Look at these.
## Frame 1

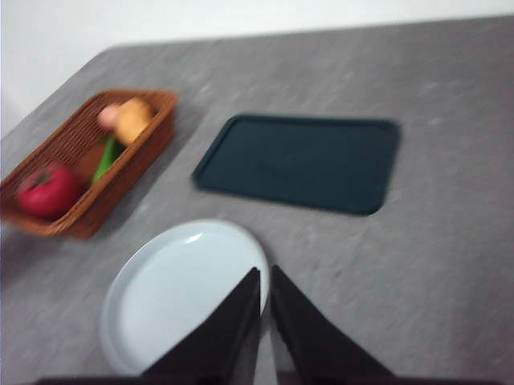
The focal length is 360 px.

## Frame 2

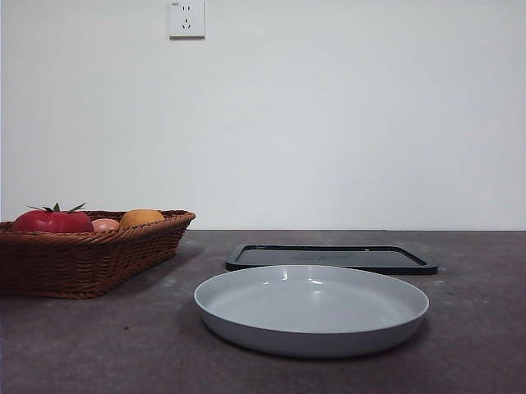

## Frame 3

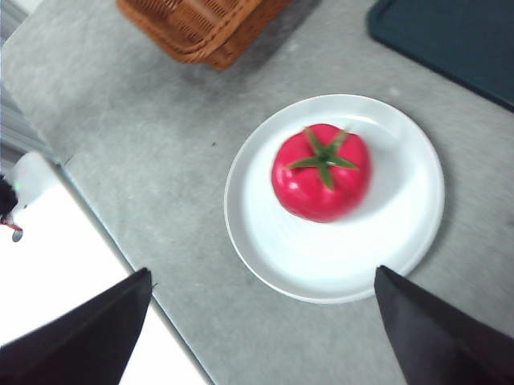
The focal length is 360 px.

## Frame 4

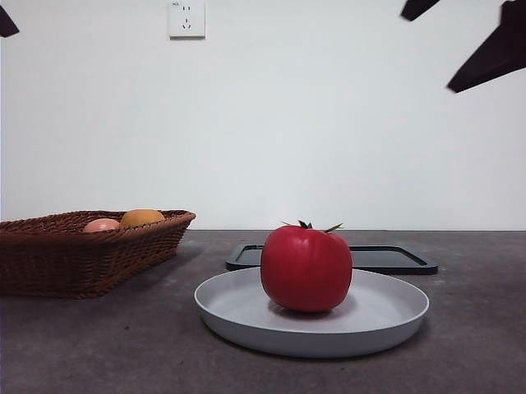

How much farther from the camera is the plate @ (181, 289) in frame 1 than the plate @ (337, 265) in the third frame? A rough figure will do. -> 4 in
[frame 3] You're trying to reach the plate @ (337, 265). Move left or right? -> right
